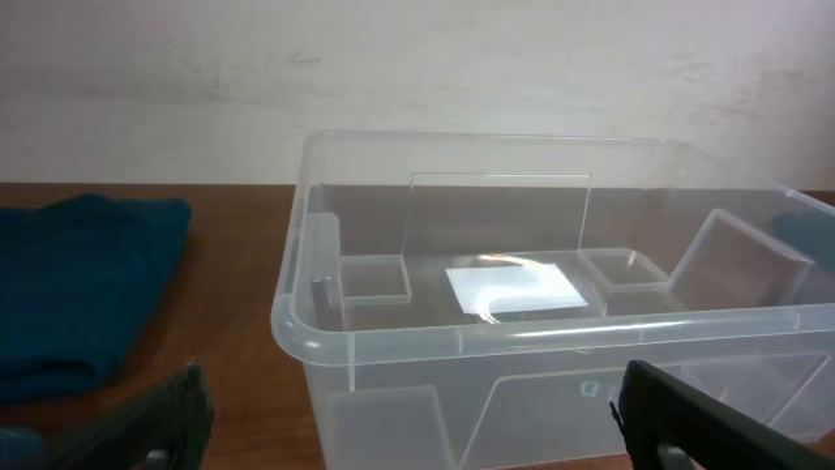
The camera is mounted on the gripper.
[request] Check: the container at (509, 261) lies to the left of the end effector?
[reply] nope
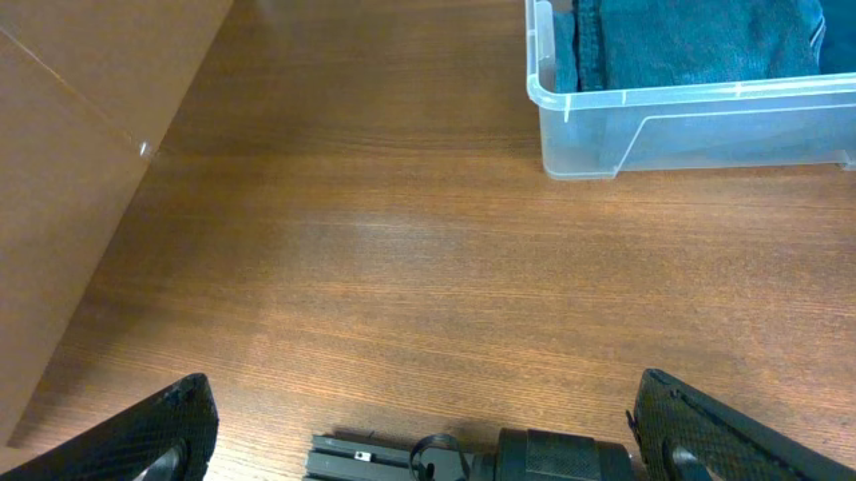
[request] Check: the container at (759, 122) lies to the left of the end effector?
[reply] nope
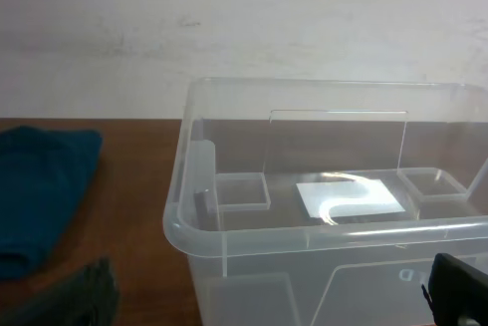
[request] Check: the container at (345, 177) lies to the left of the end effector?
[reply] nope
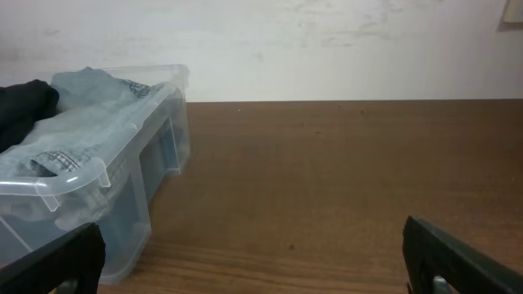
[request] Check: the container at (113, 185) lies to the left of the end effector?
[reply] yep
